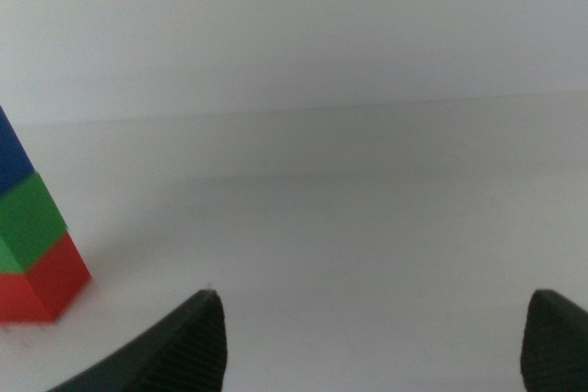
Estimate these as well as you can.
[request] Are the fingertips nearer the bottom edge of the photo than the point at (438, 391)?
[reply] No.
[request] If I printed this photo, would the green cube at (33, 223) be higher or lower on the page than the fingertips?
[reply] In the photo, the green cube at (33, 223) appears higher than the fingertips.
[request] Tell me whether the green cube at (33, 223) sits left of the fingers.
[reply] Yes
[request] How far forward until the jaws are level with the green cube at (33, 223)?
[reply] 21.3 centimetres along the approach axis.
